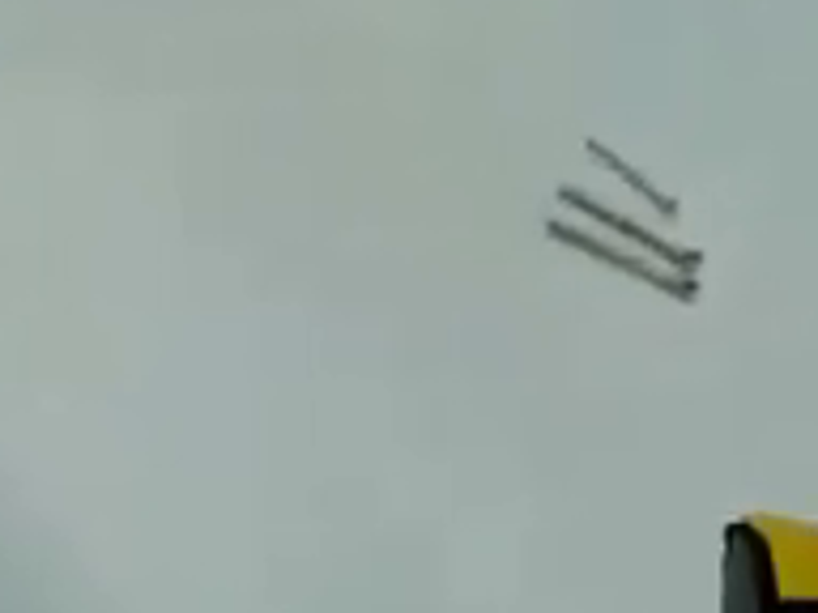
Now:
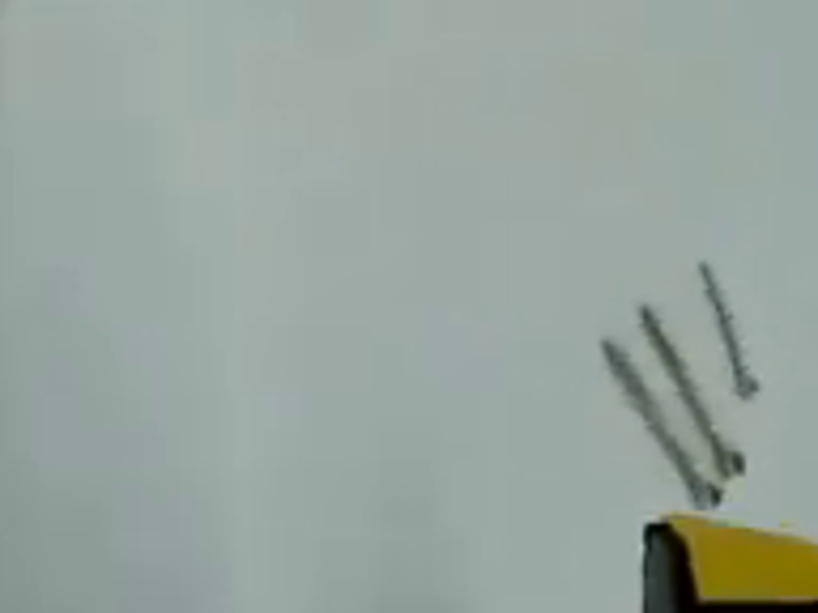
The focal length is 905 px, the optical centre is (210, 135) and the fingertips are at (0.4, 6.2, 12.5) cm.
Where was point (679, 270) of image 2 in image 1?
[576, 154]
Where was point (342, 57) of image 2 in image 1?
[238, 120]
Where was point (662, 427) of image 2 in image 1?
[615, 256]
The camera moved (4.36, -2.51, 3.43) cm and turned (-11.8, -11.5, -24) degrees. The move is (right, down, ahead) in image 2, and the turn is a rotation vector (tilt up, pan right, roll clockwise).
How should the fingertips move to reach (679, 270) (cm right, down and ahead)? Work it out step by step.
Match in image 1: (576, 154)
Lens distortion: too large to triangulate
Estimated depth: about 21.9 cm
Right of the camera: about 12.6 cm
Down from the camera: about 3.6 cm
Offset = (right, down, depth) - fingertips = (12.6, 3.6, 21.9) - (0.4, 6.2, 12.5) = (12.2, -2.6, 9.4) cm
Between the fingers? no
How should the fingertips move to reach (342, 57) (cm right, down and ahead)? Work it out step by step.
Match in image 1: (238, 120)
Lens distortion: small
Without the rotation = (238, 120) rotated by (11.8, 11.5, 24) degrees = (465, -15)
Parallax in x = 465 - 342 = 123 px
Pixels from centre = 465 - 210 = 255 px
Depth = (focal length * move right - pixels from centre * move ahead) / parallax = (905 * 4.36 - 255 * 3.43) / 123 = (3945.8 - 874.65) / 123 = 3071.15 / 123 = 25.0 cm
Right of the camera = (x - centre x) * depth / focal length = (342 - 210) * 25.0 / 905 = 3.6 cm
Down from the camera = (y - centre y) * depth / focal length = (57 - 135) * 25.0 / 905 = -2.2 cm
Offset = (right, down, depth) - fingertips = (3.6, -2.2, 25.0) - (0.4, 6.2, 12.5) = (3.2, -8.4, 12.5) cm
Between the fingers? no
